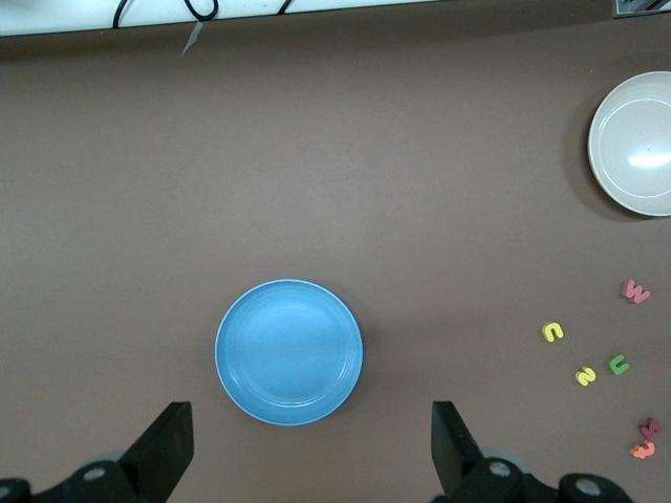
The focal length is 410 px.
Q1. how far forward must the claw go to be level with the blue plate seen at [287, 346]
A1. Looks like 39.2 centimeters.

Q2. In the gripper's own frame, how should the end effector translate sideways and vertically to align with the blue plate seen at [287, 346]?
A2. Move 6.1 centimeters left and 9.8 centimeters down.

